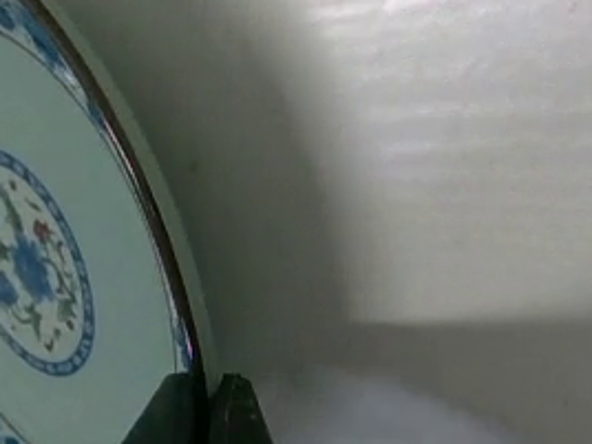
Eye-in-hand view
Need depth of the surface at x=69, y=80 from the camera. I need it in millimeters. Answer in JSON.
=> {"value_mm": 160}
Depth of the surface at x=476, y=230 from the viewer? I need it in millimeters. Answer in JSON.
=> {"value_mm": 132}
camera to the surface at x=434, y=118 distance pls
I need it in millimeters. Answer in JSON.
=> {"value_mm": 130}
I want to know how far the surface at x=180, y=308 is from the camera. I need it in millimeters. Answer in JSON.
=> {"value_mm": 137}
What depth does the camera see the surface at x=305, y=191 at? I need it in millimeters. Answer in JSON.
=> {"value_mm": 148}
